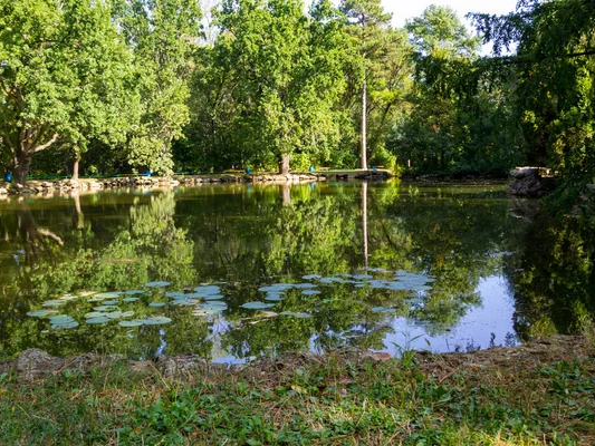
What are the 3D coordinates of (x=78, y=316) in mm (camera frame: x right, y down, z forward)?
(-2643, 1126, 6775)

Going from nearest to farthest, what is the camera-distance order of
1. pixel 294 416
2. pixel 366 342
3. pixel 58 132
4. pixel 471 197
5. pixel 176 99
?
pixel 294 416 → pixel 366 342 → pixel 471 197 → pixel 58 132 → pixel 176 99

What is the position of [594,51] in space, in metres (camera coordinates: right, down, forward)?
(3.61, -2.09, 6.83)

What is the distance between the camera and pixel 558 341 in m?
5.23

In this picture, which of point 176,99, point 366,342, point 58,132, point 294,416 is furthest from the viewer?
point 176,99

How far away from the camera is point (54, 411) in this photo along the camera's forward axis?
3538mm

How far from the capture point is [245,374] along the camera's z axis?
4.38 m

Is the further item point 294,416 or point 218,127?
point 218,127

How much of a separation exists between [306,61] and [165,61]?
39.7 ft

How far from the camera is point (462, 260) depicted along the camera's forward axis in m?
10.2

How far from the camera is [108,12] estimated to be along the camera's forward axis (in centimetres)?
3188

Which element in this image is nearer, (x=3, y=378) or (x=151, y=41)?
(x=3, y=378)

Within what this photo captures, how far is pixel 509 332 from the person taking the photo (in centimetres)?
621

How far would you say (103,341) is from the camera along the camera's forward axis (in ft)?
19.0

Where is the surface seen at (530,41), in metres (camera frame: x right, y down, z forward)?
(3.12, -2.43, 7.50)

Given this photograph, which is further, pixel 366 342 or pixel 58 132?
pixel 58 132

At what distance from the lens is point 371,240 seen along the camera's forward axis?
12.5 m

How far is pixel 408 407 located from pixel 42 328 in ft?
14.9

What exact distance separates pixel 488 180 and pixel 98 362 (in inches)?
1409

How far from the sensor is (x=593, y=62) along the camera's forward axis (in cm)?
900

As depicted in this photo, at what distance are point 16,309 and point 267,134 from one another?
34.1 meters

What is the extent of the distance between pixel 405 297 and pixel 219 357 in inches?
122

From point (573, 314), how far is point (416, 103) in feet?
119
